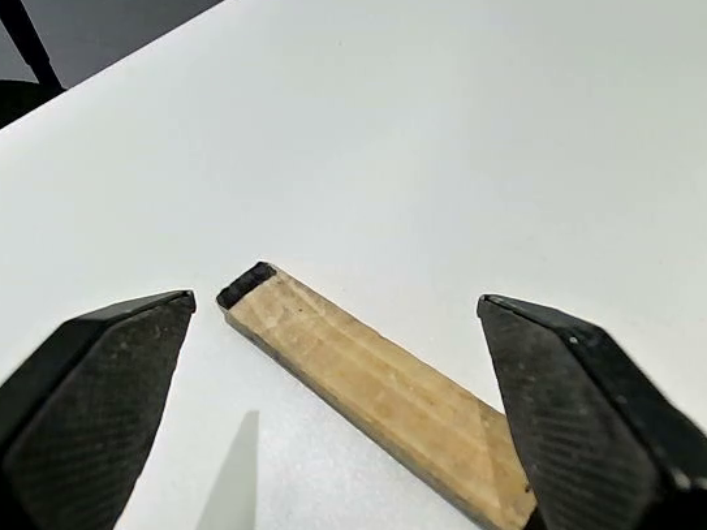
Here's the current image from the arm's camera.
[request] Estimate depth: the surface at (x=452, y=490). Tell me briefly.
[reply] Maybe 10.6 centimeters.
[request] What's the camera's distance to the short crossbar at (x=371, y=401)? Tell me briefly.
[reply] That's 12.1 centimeters.
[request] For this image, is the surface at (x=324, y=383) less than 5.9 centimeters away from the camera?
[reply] no
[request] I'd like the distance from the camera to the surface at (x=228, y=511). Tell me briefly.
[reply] Around 11.1 centimeters.
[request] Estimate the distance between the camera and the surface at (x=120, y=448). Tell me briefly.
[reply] Roughly 6.8 centimeters from the viewpoint.
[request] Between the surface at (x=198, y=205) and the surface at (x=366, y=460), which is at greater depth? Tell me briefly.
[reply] That would be the surface at (x=198, y=205).
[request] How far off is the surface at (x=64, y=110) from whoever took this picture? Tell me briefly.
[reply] Depth: 26.1 centimeters.
